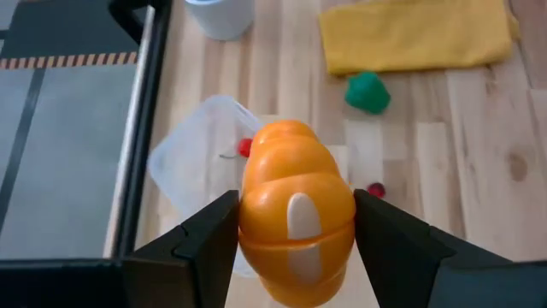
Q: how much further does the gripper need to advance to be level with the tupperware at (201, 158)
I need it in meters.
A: Around 0.262 m.
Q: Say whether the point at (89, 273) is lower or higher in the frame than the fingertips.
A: Lower.
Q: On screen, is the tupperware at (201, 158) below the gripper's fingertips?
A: No.
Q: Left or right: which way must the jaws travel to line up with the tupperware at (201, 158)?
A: Left.
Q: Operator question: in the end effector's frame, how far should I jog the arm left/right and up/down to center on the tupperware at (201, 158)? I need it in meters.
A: 0.113 m left; 0.078 m down.
